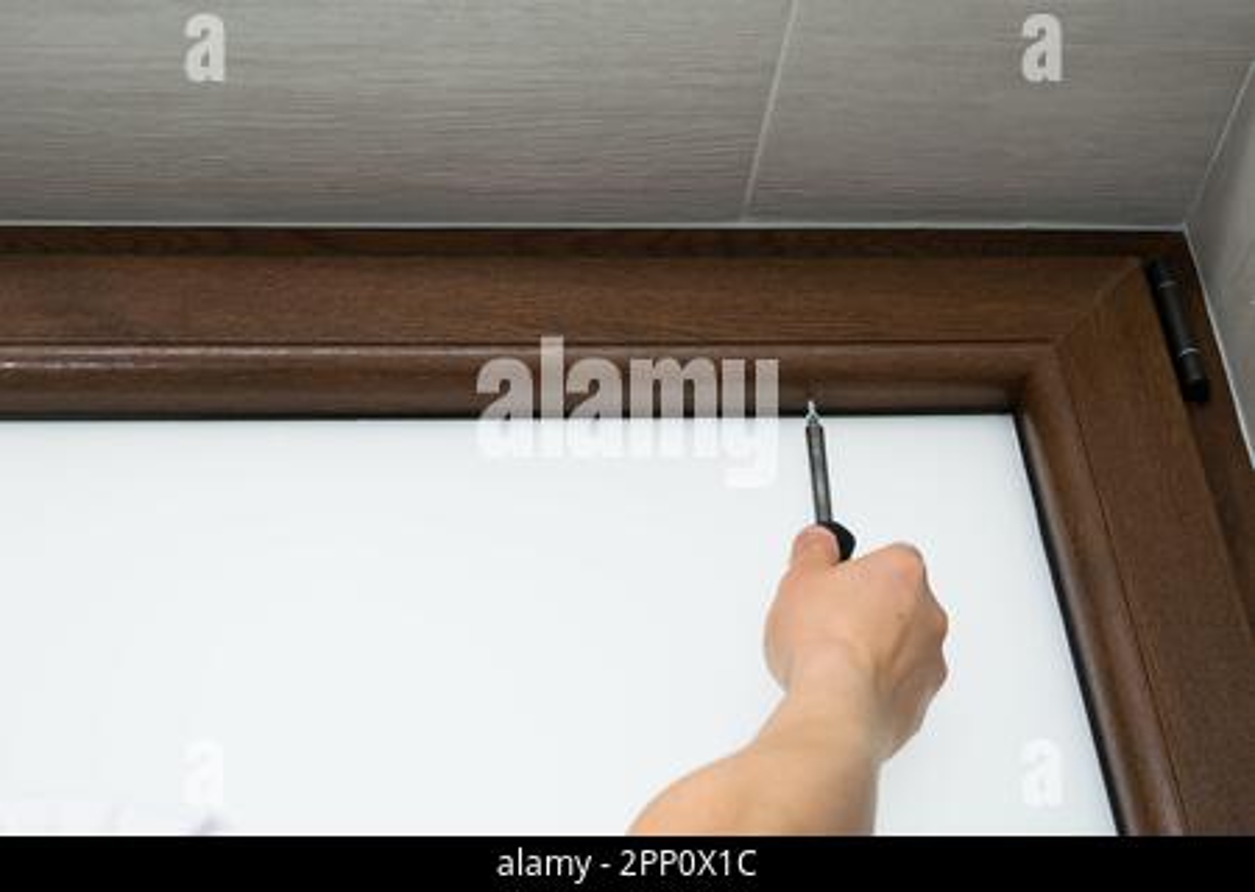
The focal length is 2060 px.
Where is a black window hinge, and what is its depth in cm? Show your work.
Position in the image: (1178, 333)
Edges: (1155, 260), (1200, 400)
Span in pixels = sqrt((1200 - 1155)**2 + (400 - 260)**2) = 147 px
Physical span ~ 9.4 cm
Distance = focal length * physical span / span in pixels = 2060 * 9.4 / 147 = 131.7 cm
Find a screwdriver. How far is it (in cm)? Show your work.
Position in the image: (824, 483)
Edges: (807, 402), (843, 558)
Span in pixels = sqrt((843 - 807)**2 + (558 - 402)**2) = 160 px
Physical span ~ 9.7 cm
Distance = focal length * physical span / span in pixels = 2060 * 9.7 / 160 = 124.9 cm
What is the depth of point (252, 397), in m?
1.28
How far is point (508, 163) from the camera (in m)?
1.33
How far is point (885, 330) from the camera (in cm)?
131.2
